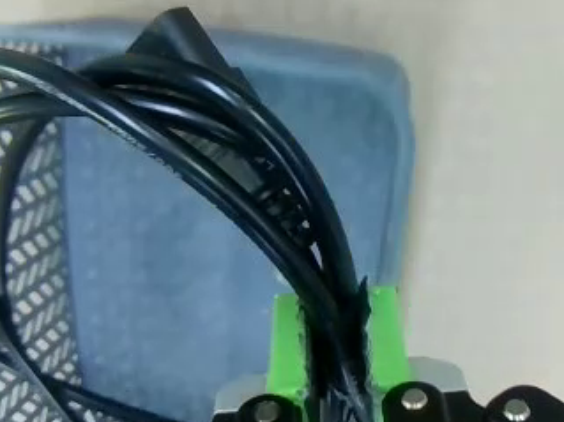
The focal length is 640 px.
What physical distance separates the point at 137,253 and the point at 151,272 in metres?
0.015

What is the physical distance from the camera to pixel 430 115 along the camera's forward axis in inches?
12.69

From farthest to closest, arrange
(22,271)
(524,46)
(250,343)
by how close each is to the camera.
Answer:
(250,343), (22,271), (524,46)

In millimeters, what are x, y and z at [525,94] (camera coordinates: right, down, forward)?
(123, -59, 305)

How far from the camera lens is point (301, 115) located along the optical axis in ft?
1.104

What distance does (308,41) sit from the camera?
0.323 meters

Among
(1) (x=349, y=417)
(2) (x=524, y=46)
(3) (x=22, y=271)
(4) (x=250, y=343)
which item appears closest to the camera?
(1) (x=349, y=417)

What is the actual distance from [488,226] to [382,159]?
6.9 centimetres

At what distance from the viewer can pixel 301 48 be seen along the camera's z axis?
0.305m

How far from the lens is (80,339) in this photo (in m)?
0.441

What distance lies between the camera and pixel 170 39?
136mm

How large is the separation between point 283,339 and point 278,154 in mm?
38

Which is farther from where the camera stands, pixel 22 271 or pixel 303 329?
pixel 22 271

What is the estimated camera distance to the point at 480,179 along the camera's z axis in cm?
32.8

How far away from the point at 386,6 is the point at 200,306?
214mm

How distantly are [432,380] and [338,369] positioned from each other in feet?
0.102

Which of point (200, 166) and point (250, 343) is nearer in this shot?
point (200, 166)

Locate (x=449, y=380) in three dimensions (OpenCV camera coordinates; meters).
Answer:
(0.031, 0.032, 0.115)

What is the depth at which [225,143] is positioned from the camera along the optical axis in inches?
5.26

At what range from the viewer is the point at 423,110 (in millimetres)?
323

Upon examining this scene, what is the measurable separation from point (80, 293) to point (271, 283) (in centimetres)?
13.9

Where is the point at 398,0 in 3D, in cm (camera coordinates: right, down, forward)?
(5.7, -10.5, 30.6)
